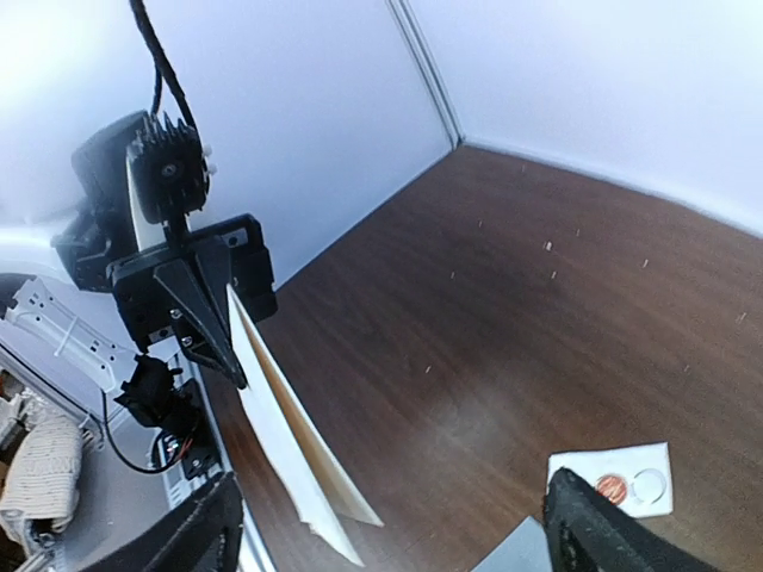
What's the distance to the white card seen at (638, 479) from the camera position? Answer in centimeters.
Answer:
28.4
